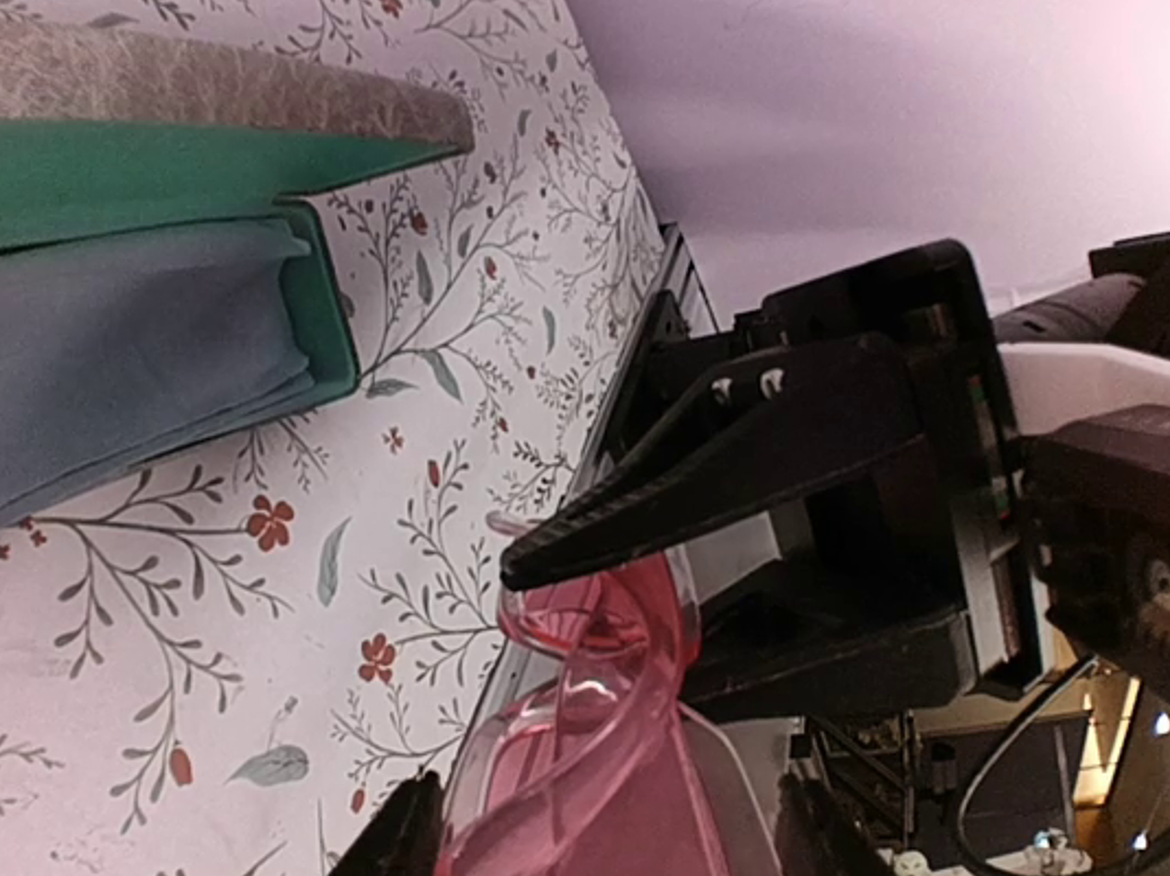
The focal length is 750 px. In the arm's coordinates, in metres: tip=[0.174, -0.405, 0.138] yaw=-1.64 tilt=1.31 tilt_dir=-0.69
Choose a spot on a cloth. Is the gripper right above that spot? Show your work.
Cloth: pixel (77, 360)
Going straight down, the gripper lands at: (611, 816)
Error right in the picture: about -0.038 m
Error up in the picture: about 0.089 m
Picture right, in the arm's axes = (cos(yaw), sin(yaw)) = (cos(-1.64), sin(-1.64)) = (-0.069, -0.998)
Picture up, in the arm's axes = (-sin(yaw), cos(yaw)) = (0.998, -0.069)
Move = error right * picture right + error up * picture up = -0.038 * (-0.069, -0.998) + 0.089 * (0.998, -0.069) = (0.091, 0.032) m
Target = tip + move = (0.174, -0.405) + (0.091, 0.032) = (0.265, -0.373) m
Distance to move = sqrt(0.091^2 + 0.032^2) = 0.096 m
Lined up (within 0.02 m)? 0.096 >= 0.02, so no
